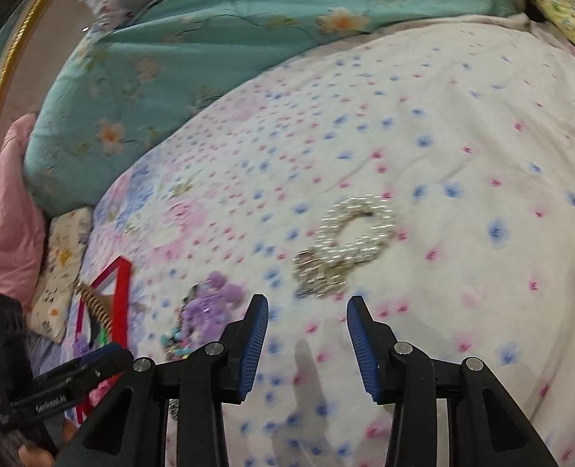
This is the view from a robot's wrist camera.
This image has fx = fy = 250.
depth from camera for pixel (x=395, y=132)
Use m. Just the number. 0.204
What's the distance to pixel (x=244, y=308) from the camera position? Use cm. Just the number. 19.8
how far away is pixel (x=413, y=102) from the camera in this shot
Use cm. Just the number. 20.8
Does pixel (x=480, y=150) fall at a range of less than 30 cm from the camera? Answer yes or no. Yes.
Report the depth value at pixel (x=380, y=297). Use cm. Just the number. 14.1
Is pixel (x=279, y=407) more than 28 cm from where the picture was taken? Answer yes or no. No.
